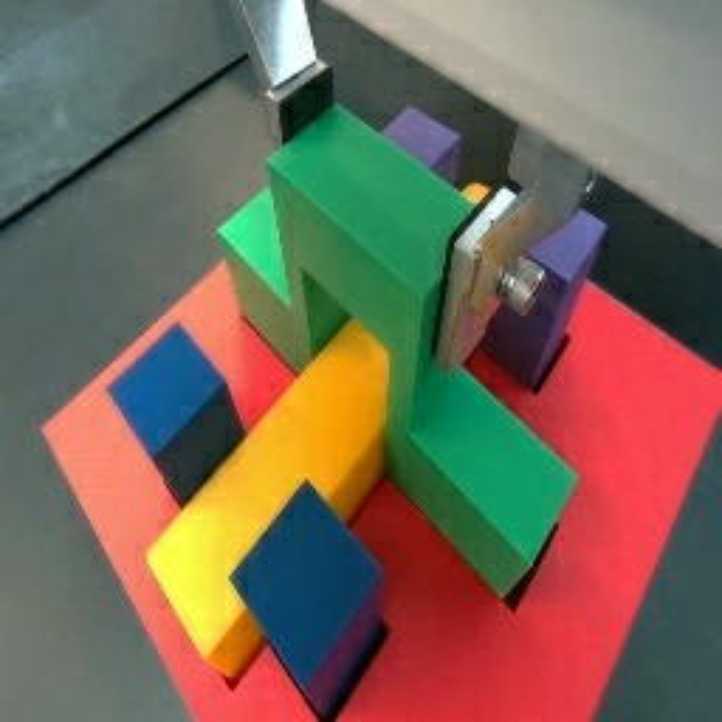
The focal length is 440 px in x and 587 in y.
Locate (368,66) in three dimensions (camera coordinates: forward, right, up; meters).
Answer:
(0.399, 0.014, 0.202)

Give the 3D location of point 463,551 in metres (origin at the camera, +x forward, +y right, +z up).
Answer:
(0.167, 0.042, -0.055)

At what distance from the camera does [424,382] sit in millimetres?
147

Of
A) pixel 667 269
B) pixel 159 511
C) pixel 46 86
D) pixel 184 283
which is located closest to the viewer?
pixel 159 511

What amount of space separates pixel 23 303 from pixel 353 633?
322mm

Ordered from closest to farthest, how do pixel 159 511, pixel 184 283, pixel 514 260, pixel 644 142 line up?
pixel 644 142, pixel 514 260, pixel 159 511, pixel 184 283

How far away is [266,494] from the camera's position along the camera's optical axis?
154mm

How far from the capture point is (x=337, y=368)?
0.582ft

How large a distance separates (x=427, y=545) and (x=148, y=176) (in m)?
0.335

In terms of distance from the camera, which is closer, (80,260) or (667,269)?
(667,269)

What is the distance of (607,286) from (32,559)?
0.366 meters

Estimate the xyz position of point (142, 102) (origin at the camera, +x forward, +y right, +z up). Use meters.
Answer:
(0.401, -0.194, 0.178)

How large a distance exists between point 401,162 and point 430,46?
6.0cm

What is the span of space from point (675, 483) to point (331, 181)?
0.165m

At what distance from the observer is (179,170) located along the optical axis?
14.78 inches

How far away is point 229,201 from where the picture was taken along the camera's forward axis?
354mm

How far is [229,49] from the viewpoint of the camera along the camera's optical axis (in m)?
0.439

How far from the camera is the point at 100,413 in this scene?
8.28 inches

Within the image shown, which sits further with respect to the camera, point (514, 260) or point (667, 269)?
point (667, 269)

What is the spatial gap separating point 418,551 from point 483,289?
9.3 centimetres

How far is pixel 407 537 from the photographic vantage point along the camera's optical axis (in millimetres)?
176

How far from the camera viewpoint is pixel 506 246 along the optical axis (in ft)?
0.356

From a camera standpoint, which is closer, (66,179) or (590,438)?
(590,438)
